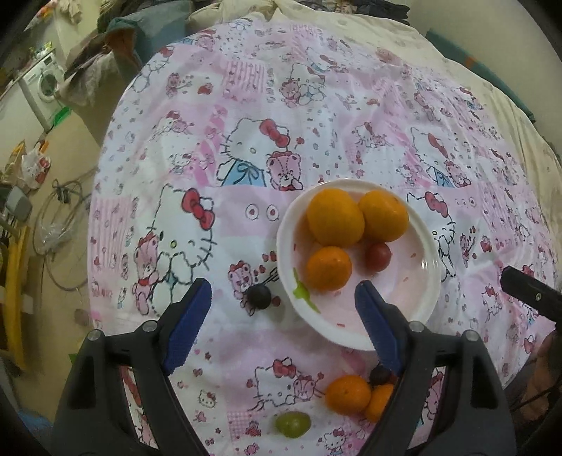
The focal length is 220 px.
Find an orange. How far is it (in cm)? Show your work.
Location: (334, 216)
Edge pixels: (320, 191), (349, 246)
Size in the image = sqrt((349 - 320)**2 + (246 - 191)**2) = 62 px
True size ~ 6.1 cm
Distance from the camera = focal length * true size / size in the image = 220 * 6.1 / 62 = 21.6 cm
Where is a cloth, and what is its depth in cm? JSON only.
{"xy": [246, 106], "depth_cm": 31.6}
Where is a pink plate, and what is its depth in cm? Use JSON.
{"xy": [410, 282], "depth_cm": 22.0}
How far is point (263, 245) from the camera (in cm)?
21.9
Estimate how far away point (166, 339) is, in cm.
6.3
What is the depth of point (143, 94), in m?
0.250
